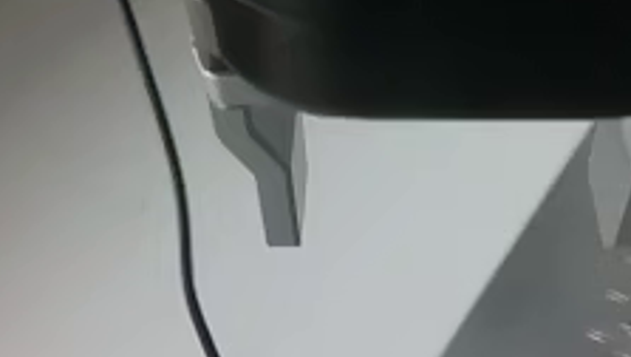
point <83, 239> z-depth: 1.3m.
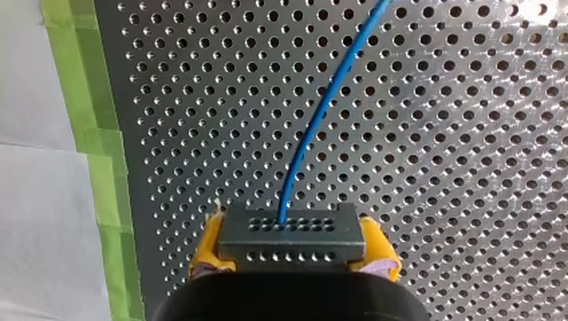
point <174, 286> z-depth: 0.5m.
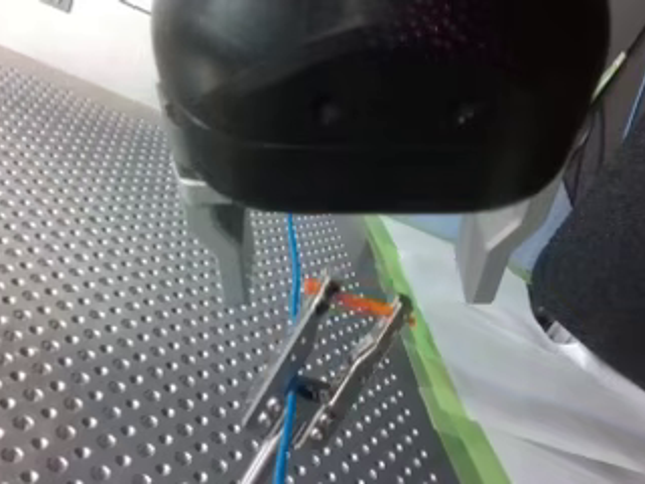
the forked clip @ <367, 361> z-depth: 0.2m.
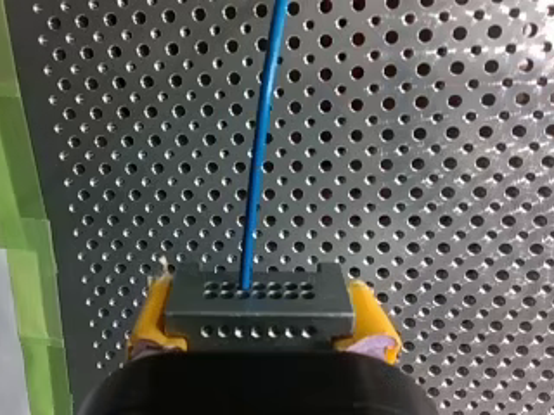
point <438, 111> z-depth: 0.3m.
